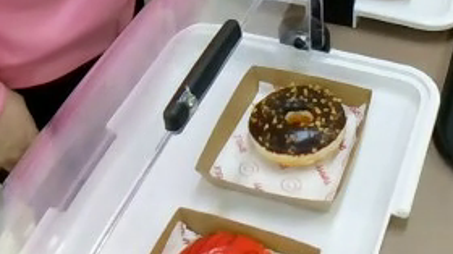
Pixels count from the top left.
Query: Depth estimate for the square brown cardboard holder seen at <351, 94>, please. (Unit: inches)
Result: 23.3 in
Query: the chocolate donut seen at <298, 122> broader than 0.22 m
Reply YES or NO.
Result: NO
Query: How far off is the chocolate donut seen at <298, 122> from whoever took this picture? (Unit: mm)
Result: 558 mm
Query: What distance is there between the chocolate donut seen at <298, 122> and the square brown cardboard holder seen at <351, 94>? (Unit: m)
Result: 0.069 m
